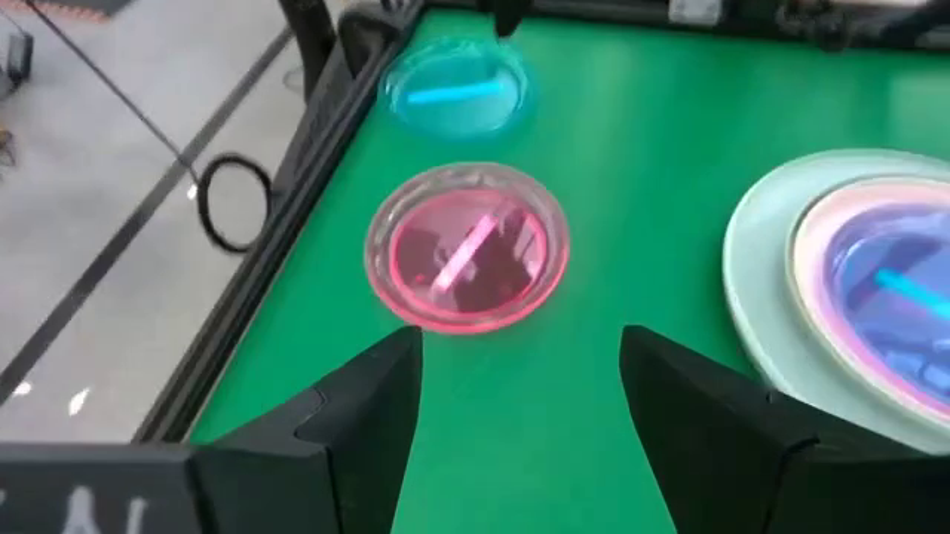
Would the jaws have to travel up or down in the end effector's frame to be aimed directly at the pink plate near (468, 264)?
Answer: down
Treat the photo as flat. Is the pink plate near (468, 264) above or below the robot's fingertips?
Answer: above
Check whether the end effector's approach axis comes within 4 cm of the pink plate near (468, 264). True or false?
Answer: false
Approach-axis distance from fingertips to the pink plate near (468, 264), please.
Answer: 25.7 cm
